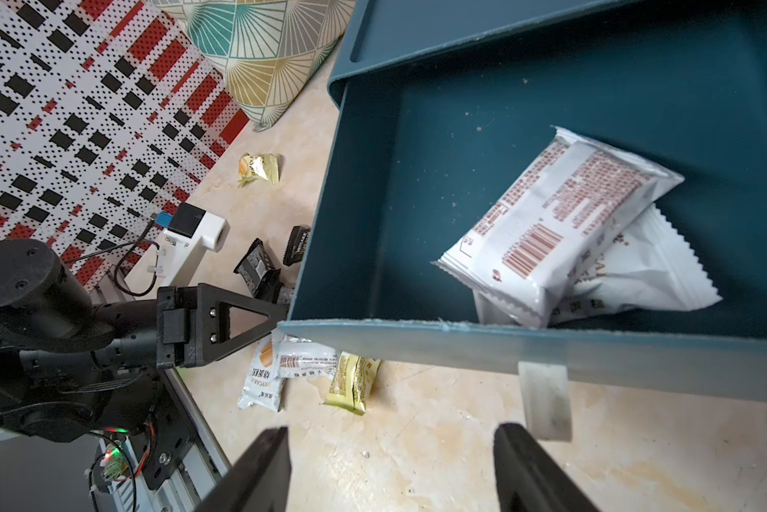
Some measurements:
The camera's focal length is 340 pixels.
Input: If this camera image were flipped horizontally once, which side of the white cookie packet at [648, 273] would the yellow packet at [354, 376] be on: right or left?
Output: right
Input: Making a two-panel strip of the yellow packet at [354, 376] and the white cookie packet at [648, 273] arranged as they are in the photo, which panel goes on the right, the yellow packet at [354, 376] or the white cookie packet at [648, 273]?
Output: the white cookie packet
Input: Suppose a radar at the camera lens pinged once. Would the echo off the yellow packet at [354, 376] arrive after the echo off the white cookie packet at [648, 273]?
Output: yes
Input: Would a line sliding down from the top of the photo reach the yellow packet at [354, 376] before the white cookie packet at [648, 273]?
Output: no
Input: Rotating the picture 90 degrees counterclockwise, which would sit farther left, the white cookie packet at [648, 273] or the yellow packet at [354, 376]?
Output: the white cookie packet
Input: Suppose a depth sensor's output is colored so far things are bright and near things are dark. Which of the white cookie packet at [648, 273] or the yellow packet at [354, 376] shows up brighter?
Output: the yellow packet
